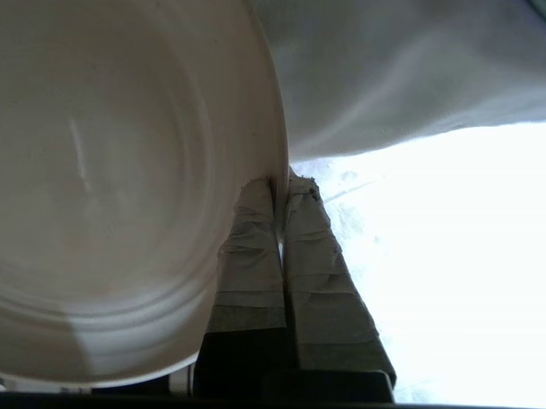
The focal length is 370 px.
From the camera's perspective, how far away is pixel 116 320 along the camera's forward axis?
0.183 metres

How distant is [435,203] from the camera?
74.7 centimetres

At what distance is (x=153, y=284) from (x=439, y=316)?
90.1 cm

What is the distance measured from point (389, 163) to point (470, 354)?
644mm

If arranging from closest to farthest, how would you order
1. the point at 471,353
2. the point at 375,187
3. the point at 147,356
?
the point at 147,356
the point at 375,187
the point at 471,353

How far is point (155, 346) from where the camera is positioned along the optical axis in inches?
6.80

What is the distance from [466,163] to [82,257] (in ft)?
2.314

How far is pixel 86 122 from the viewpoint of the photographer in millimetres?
165

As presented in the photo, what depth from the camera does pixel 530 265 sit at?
0.858 m

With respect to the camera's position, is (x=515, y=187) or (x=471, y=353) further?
(x=471, y=353)

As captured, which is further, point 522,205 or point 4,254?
point 522,205

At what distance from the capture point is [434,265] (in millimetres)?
832

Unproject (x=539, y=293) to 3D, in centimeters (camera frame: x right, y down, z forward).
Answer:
(63.2, 21.2, 90.9)

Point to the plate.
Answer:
(70, 170)

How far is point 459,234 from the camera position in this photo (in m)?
0.792

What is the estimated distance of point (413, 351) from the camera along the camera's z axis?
0.978 metres

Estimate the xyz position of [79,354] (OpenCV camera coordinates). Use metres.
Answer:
(-0.098, 0.076, 0.178)

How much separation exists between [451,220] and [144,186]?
0.736 m
